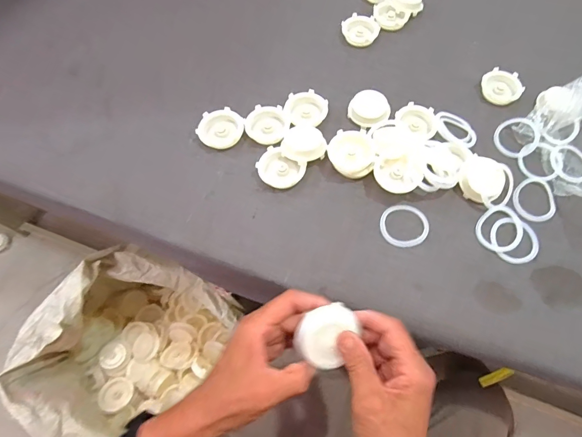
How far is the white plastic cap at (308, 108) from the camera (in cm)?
51.8
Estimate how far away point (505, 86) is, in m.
0.544
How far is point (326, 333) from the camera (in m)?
0.327
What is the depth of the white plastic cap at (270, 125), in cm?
50.2
